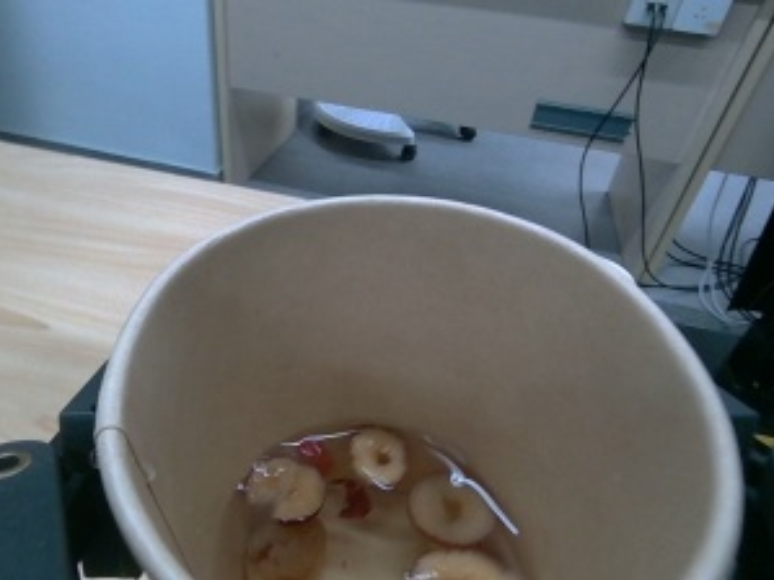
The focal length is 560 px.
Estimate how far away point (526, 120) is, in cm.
132.0
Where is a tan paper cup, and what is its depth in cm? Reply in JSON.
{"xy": [397, 312], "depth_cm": 11.6}
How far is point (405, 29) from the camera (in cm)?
127.9
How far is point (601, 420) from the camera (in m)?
0.088
